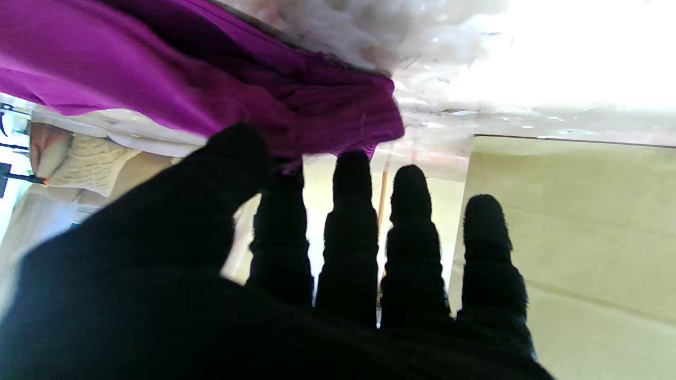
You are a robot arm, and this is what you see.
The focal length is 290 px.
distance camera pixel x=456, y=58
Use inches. It's 4.8 in away.
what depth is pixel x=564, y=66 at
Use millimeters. It's about 112 mm away.
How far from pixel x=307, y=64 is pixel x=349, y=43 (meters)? That's roughly 0.022 m.
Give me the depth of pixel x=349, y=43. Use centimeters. Estimated at 12.6 cm.
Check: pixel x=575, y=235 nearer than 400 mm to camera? yep
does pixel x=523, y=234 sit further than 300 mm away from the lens nope
